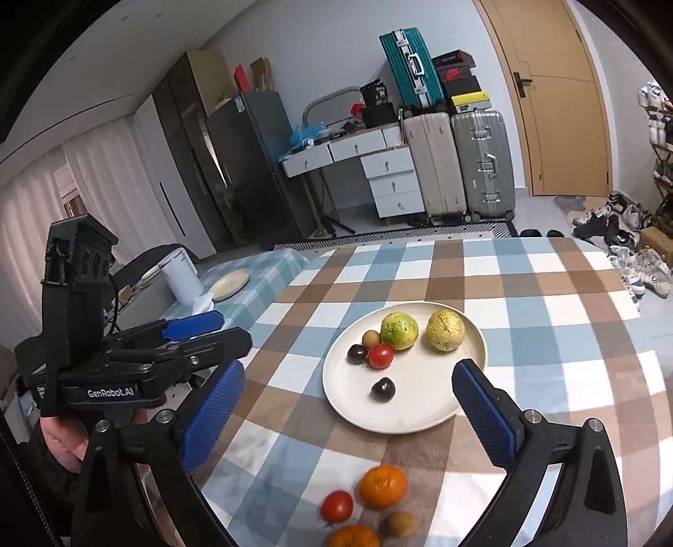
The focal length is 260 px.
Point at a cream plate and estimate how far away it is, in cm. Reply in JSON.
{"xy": [424, 401], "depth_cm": 26.2}
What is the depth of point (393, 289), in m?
0.464
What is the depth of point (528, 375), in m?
0.236
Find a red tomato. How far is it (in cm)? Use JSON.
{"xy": [337, 505], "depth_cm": 17.0}
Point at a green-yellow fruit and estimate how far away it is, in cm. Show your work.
Position in the image: (445, 331)
Edges: (445, 309), (445, 351)
Span in pixels = 351 - 309 = 42 px
Actual span ≈ 5.0 cm
Distance = focal length * actual span / span in pixels = 260 * 5.0 / 42 = 31.0 cm
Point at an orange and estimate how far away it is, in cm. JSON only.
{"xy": [384, 485], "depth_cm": 17.1}
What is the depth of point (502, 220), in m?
1.546
